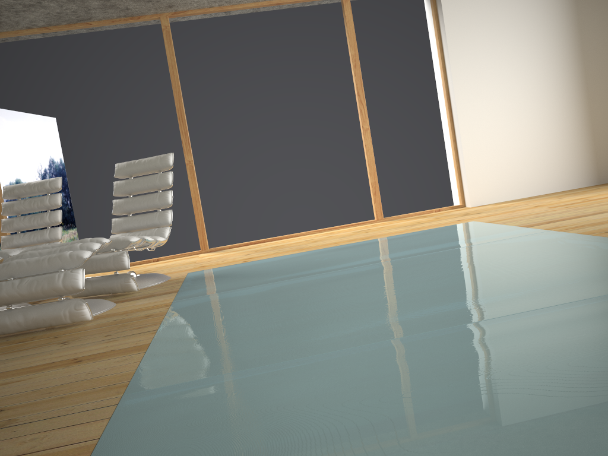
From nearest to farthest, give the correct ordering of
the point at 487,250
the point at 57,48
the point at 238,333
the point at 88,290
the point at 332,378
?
the point at 332,378 → the point at 238,333 → the point at 487,250 → the point at 88,290 → the point at 57,48

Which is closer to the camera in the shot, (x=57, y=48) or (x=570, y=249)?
(x=570, y=249)

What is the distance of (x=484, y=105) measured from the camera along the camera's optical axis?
222 inches

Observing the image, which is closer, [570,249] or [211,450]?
[211,450]

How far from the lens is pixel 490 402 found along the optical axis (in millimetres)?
1217

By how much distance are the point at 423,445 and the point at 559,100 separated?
558cm

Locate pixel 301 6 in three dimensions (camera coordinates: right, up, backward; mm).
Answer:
(-22, 2143, -5475)

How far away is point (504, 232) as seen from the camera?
3.62 meters

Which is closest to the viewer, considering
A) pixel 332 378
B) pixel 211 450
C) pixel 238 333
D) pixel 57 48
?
pixel 211 450

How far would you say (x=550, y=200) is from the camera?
16.6 feet

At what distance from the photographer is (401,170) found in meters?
5.69

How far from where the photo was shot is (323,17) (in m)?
5.51

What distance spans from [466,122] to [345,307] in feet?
12.8

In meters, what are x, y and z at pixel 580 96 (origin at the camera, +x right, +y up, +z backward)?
(3.03, 1.27, -5.78)

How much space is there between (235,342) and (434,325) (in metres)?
0.75

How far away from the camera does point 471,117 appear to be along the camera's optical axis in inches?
221

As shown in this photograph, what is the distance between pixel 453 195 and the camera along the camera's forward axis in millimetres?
5781

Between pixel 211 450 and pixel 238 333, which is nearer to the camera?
pixel 211 450

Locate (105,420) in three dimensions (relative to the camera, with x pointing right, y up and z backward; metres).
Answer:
(-0.56, -0.59, -1.49)

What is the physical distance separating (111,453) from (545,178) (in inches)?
218

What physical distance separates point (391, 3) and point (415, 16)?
0.29 m

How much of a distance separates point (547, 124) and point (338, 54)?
2407 mm

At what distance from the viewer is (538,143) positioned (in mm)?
5730
